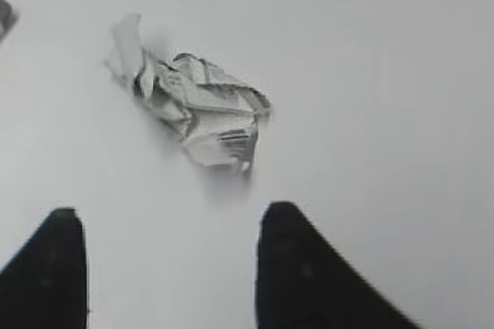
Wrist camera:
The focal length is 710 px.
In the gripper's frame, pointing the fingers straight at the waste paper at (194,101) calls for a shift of 1 centimeter to the right and 5 centimeters down.
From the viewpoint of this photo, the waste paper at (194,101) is 30 centimeters away.
